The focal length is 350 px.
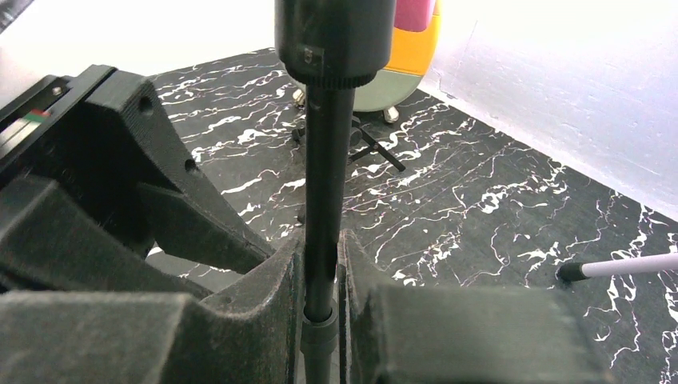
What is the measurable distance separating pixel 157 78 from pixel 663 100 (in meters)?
0.761

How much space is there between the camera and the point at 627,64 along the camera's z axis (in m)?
0.453

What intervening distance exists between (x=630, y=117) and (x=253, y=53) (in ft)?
2.150

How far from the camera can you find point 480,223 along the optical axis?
0.422 metres

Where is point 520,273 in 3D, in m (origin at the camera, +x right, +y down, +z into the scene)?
(0.196, 0.084, 0.373)

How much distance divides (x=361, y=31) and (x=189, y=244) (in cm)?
12.5

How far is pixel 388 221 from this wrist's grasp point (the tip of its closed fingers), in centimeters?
27.0

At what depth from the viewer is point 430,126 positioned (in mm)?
575

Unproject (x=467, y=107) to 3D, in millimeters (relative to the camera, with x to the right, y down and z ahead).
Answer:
(232, -160, 628)

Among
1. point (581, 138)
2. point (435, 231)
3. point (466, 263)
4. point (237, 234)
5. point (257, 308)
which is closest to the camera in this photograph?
point (257, 308)

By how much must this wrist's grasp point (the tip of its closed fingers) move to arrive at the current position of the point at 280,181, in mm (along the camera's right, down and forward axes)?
(-68, -36, 293)

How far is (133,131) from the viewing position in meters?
0.121

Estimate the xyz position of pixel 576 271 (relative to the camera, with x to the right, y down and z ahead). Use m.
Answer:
(0.245, 0.079, 0.356)

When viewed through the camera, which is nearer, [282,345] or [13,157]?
[282,345]

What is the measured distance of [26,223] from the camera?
0.091 meters

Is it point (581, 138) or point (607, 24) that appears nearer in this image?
point (607, 24)

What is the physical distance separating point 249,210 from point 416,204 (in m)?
0.204

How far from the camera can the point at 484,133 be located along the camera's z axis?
578 millimetres

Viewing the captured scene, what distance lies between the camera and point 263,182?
17.24 inches

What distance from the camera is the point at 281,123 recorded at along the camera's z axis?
53.8 centimetres

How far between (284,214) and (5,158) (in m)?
0.309

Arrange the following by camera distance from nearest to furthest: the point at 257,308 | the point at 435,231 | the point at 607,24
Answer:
the point at 257,308
the point at 435,231
the point at 607,24

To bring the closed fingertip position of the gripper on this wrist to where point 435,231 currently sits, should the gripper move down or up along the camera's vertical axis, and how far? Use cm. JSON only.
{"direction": "down", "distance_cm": 2.4}

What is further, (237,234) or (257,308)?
(237,234)

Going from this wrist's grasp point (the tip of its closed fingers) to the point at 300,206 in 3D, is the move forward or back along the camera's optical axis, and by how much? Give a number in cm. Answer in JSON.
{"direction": "forward", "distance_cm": 26.5}

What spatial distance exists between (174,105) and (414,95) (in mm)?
418

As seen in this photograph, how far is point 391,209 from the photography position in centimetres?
42.5
